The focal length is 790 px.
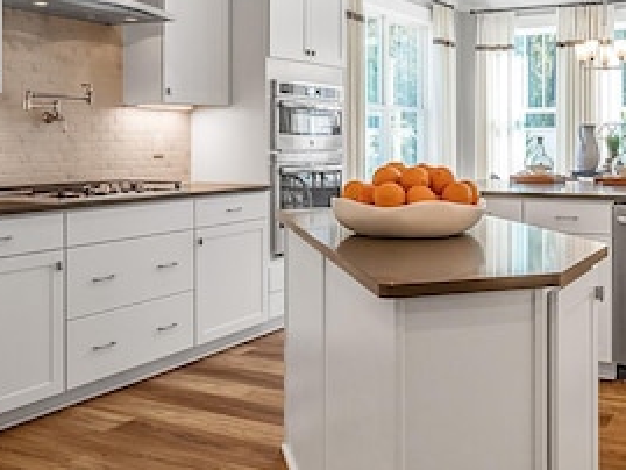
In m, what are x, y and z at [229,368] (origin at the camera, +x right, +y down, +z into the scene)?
(-0.41, 0.68, 4.30)

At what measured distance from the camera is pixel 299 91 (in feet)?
16.4

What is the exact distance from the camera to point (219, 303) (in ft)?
15.0

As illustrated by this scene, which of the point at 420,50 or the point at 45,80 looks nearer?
the point at 45,80

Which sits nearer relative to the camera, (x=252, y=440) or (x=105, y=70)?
(x=252, y=440)

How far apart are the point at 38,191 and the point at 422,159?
4318mm

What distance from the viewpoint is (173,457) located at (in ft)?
10.2

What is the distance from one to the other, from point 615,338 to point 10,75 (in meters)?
3.24

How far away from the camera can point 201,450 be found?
316 cm

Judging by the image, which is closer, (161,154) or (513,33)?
(161,154)

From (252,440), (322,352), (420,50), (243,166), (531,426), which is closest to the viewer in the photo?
(531,426)

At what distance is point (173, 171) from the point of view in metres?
5.07

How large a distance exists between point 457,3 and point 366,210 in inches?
261

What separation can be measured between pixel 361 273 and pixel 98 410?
2.49m

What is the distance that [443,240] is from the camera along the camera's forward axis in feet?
6.69

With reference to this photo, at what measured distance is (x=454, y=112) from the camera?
8.09m

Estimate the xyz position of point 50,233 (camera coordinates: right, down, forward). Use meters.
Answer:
(-1.08, -0.02, 3.58)

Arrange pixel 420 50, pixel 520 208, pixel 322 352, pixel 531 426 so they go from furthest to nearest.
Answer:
pixel 420 50, pixel 520 208, pixel 322 352, pixel 531 426

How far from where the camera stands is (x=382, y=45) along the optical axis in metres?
7.08

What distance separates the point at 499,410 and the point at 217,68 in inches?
144

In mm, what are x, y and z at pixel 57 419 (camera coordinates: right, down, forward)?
(-1042, 758, 3643)

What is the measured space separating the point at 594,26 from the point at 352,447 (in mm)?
6617

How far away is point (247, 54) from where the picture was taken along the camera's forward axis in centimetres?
485
